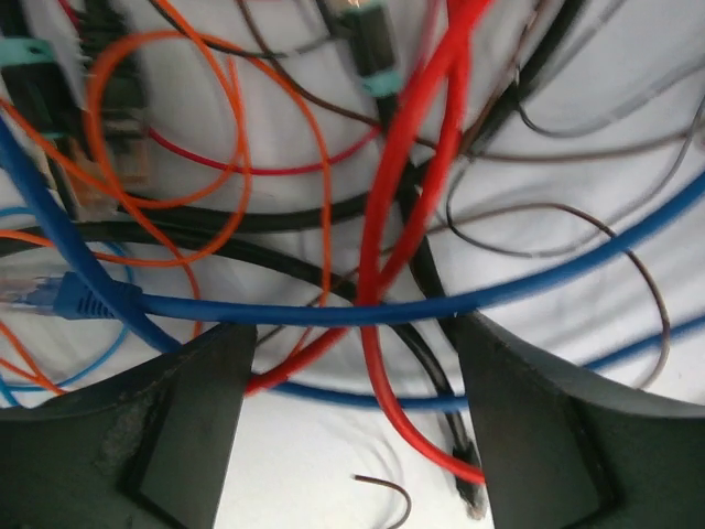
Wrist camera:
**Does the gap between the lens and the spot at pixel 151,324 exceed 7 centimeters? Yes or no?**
Yes.

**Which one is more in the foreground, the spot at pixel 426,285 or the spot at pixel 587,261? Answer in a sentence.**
Of the spot at pixel 587,261 and the spot at pixel 426,285, the one nearer the lens is the spot at pixel 587,261.

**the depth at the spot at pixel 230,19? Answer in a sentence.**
From the viewpoint of this photo, the spot at pixel 230,19 is 11.3 centimeters away.

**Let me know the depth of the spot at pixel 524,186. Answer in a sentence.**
The camera sees the spot at pixel 524,186 at a depth of 14.3 centimeters.

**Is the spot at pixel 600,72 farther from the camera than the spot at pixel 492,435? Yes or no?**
Yes.

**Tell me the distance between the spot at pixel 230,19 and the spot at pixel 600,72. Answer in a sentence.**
The 3D distance between the spot at pixel 230,19 and the spot at pixel 600,72 comes to 10.9 centimeters.

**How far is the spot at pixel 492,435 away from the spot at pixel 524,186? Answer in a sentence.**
As the crow flies, the spot at pixel 492,435 to the spot at pixel 524,186 is 8.1 centimeters.

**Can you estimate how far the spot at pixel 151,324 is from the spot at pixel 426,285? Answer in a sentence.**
The 3D distance between the spot at pixel 426,285 and the spot at pixel 151,324 comes to 8.7 centimeters.

